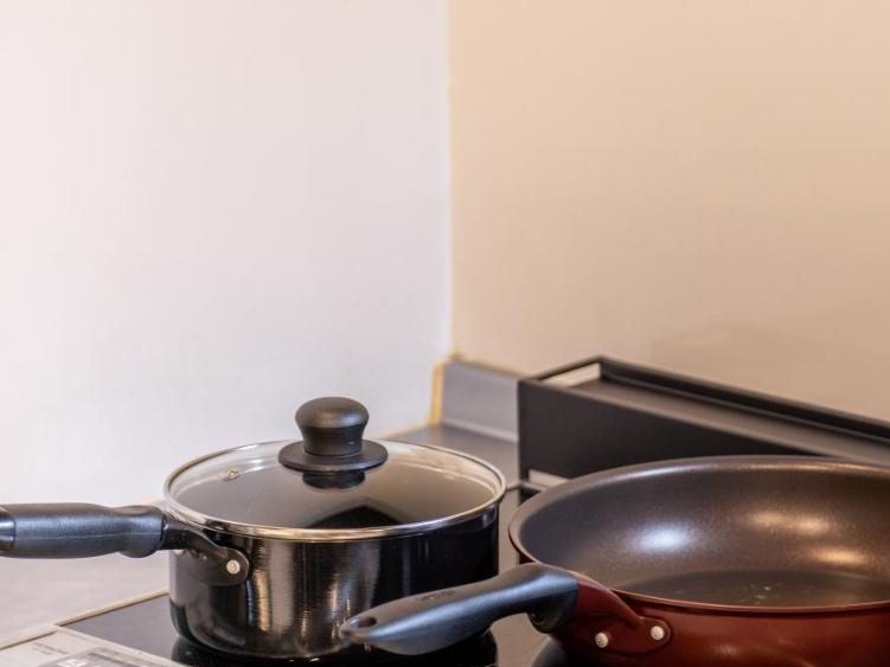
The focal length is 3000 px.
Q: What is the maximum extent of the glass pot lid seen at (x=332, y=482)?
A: 0.19 metres
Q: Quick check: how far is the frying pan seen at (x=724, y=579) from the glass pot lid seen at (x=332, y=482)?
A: 0.24 metres
